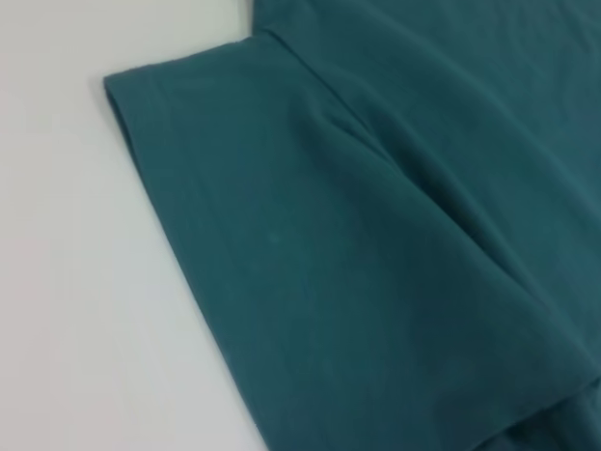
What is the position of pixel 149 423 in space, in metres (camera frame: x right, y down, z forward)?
(-0.048, 0.062, 0.186)

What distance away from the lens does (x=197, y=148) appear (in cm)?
23.6

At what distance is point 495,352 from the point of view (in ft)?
0.757

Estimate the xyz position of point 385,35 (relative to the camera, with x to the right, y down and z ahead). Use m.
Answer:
(0.044, -0.099, 0.307)

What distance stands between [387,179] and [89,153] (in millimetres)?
122

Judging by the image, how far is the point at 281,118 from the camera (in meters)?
0.258

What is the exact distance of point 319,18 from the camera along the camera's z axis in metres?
0.294

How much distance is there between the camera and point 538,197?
0.297m

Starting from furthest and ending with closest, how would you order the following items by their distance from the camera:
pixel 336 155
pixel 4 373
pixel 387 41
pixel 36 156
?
1. pixel 387 41
2. pixel 336 155
3. pixel 36 156
4. pixel 4 373

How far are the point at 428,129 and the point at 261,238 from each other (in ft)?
0.361

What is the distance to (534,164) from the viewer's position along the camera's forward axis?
0.306 m

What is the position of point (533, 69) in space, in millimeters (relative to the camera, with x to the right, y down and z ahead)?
(135, -90, 345)

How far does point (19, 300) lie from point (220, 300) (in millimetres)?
65

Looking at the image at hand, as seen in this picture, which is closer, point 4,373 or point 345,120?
point 4,373

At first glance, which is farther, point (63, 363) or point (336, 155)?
point (336, 155)

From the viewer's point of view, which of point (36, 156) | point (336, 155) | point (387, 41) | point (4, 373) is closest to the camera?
point (4, 373)

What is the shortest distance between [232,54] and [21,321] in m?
0.145

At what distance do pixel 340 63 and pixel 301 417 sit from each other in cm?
16.8

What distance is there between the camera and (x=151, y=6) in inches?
10.34

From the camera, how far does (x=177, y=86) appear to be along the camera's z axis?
0.803 feet

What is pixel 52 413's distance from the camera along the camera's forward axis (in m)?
0.177

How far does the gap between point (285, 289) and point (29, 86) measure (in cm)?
12.3

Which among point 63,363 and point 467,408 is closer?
point 63,363
